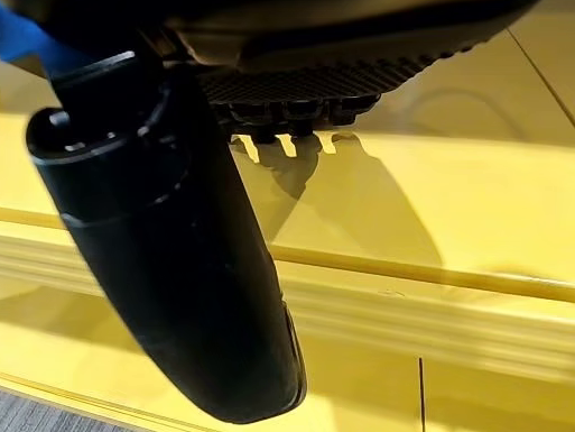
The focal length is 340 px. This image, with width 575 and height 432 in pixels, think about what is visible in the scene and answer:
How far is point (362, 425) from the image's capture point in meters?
0.43

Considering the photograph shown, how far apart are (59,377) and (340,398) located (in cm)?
41.7

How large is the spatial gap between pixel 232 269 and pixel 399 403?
475 millimetres

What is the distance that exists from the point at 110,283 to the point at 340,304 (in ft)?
0.28

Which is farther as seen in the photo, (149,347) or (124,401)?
(124,401)

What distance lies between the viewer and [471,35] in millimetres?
57

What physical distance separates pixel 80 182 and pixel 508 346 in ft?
0.44

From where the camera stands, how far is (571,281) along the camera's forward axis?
0.12 meters

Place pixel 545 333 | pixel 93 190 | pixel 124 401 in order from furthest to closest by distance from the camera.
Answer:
pixel 124 401 → pixel 545 333 → pixel 93 190

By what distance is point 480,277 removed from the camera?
0.393 feet

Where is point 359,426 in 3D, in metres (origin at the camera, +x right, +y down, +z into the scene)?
(0.090, 0.267, 0.431)

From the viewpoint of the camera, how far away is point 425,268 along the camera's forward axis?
0.402 feet

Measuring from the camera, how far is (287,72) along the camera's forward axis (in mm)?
70

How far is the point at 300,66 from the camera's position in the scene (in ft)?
0.21

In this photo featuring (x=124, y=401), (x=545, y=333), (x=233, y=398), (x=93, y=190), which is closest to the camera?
(x=93, y=190)

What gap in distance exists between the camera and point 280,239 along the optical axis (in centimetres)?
13.5

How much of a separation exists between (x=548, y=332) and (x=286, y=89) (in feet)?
0.37

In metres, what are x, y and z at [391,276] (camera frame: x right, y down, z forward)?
(0.038, 0.022, 0.126)

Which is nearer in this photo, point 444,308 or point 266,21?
point 266,21

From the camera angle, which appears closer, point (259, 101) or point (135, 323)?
point (135, 323)

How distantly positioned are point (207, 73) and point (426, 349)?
0.12m

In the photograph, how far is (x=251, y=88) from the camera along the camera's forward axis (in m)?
0.08

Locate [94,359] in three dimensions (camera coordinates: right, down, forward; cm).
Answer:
(-30.0, 22.3, 50.7)
